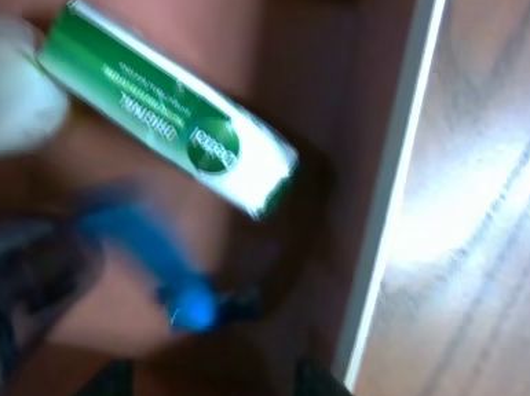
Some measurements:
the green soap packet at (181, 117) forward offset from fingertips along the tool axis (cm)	8
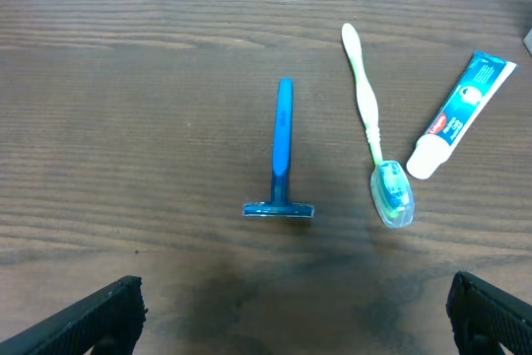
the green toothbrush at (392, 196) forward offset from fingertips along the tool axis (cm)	9
